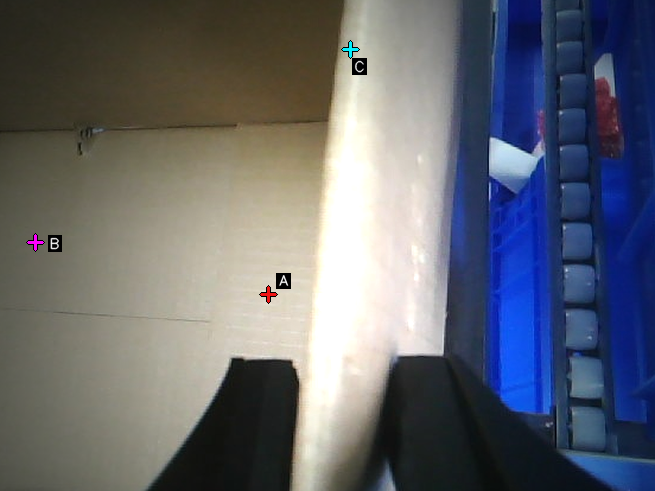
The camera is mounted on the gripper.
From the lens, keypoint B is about 0.39 m away.
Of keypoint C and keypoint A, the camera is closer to keypoint C.
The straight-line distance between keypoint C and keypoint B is 0.36 m.
